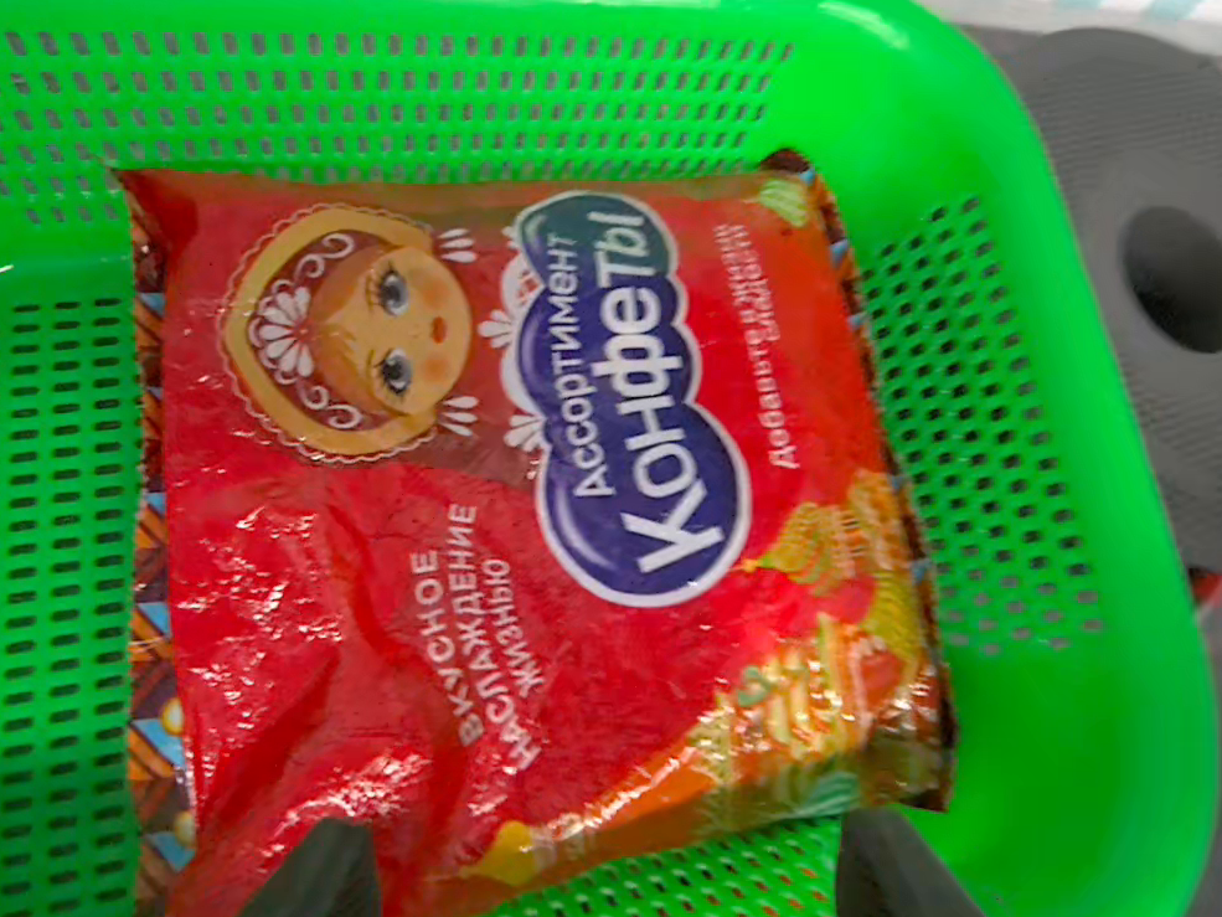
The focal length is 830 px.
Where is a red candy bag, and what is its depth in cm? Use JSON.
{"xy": [552, 618], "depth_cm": 23.2}
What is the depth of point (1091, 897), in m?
0.21
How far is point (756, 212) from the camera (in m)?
0.28
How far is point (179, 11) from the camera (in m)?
0.22
